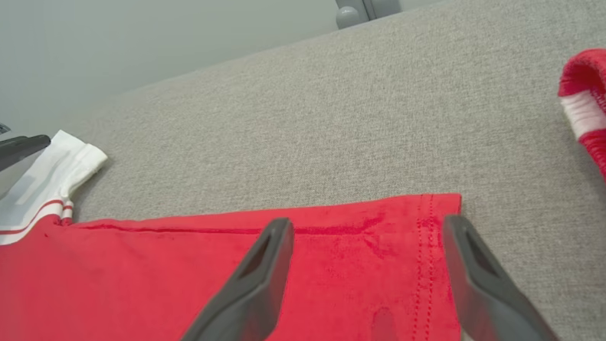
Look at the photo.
Distance from camera: which is greater, point (605, 77) or the garment at pixel (93, 306)? Answer: garment at pixel (93, 306)
Estimate depth: point (11, 160). [centimetres] Digits only. Answer: 35.2
Is it point (328, 215) or point (40, 187) that's closer to the camera? Answer: point (328, 215)
Point (83, 31) — depth? [centimetres] Digits only. Answer: 73.6
Give me the depth of point (523, 276). [centimetres] Digits only. Answer: 12.9
I'd like the distance from the camera to point (403, 330). [centimetres] Digits only. Answer: 13.5
